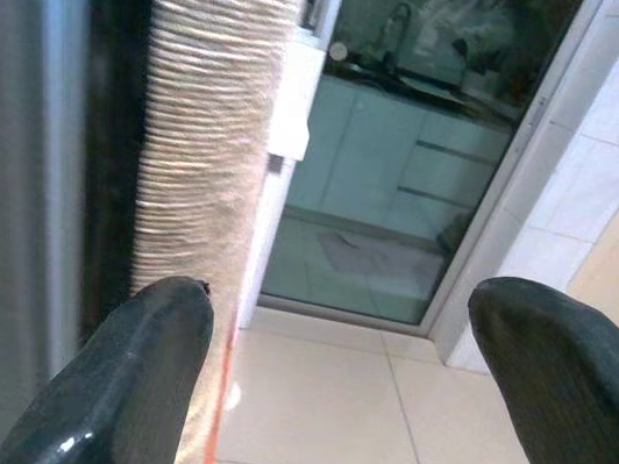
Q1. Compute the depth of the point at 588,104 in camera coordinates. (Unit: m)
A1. 1.020 m.

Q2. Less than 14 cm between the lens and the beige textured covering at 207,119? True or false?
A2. True.

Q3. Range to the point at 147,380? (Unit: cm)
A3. 6.8 cm.

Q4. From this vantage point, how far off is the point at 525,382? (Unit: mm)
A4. 79 mm.

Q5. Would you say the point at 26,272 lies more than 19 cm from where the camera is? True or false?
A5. False.

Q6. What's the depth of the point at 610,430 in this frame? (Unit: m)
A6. 0.059 m.

